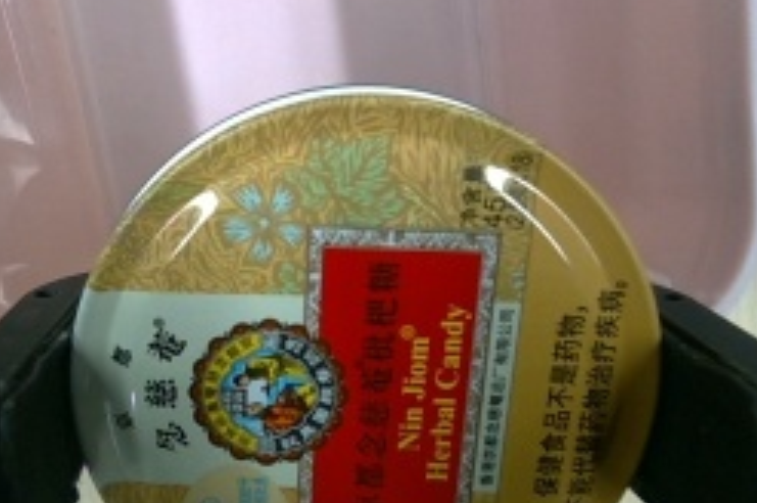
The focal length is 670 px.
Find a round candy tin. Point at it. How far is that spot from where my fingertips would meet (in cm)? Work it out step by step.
Where the fingertips would meet: at (339, 308), depth ≈ 11.2 cm
Round candy tin: at (366, 363), depth ≈ 6.8 cm
Forward = object depth - fingertip depth = 6.8 - 11.2 = -4.4 cm
Right of the fingertips ≈ -0.1 cm
Down from the fingertips ≈ 0.3 cm
Straight-line distance = √(forward² + right² + down²) = √((-4.4)² + (-0.1)² + 0.3²) = 4.4 cm
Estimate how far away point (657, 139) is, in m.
0.145
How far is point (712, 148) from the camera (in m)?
0.127
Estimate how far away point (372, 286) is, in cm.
6.6
